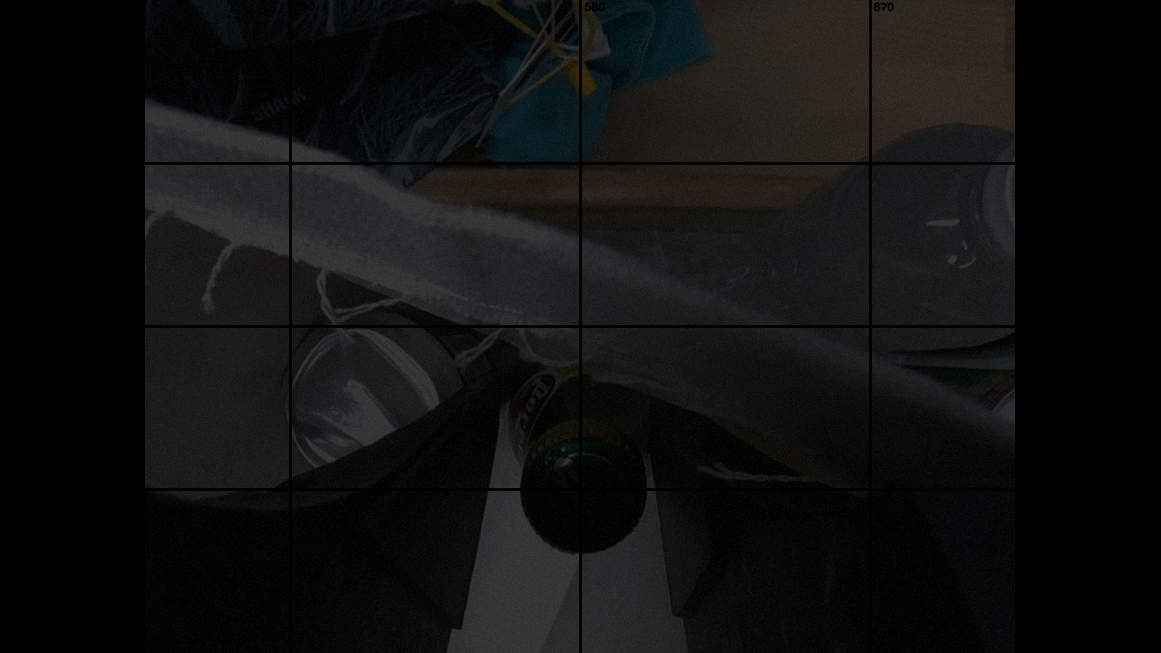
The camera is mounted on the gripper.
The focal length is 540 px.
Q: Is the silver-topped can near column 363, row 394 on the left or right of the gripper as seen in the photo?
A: Left
